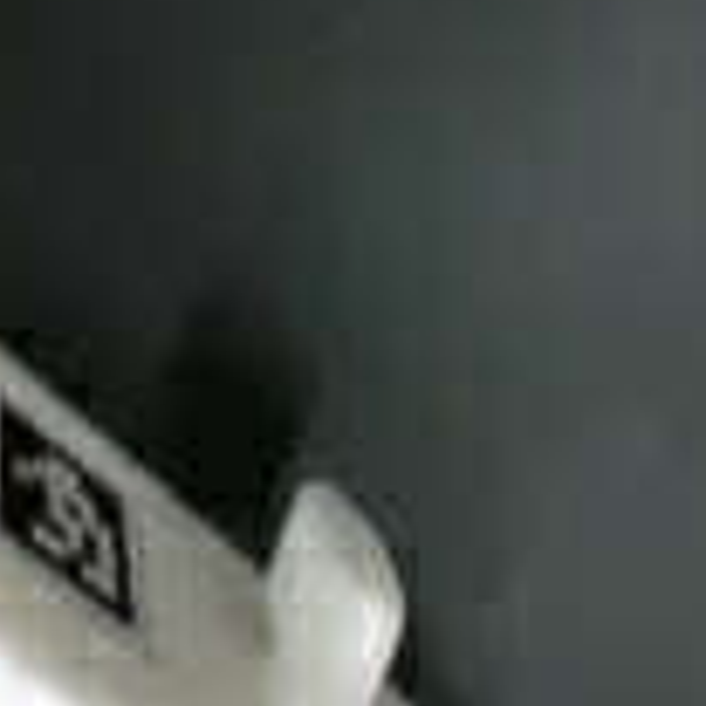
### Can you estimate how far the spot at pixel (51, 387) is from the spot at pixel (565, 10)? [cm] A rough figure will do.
About 9 centimeters, straight-line.

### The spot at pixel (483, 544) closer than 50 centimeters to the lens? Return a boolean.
true

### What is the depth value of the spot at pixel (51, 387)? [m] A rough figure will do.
0.16 meters, roughly.

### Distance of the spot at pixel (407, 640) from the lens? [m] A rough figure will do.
It's 0.19 meters away.

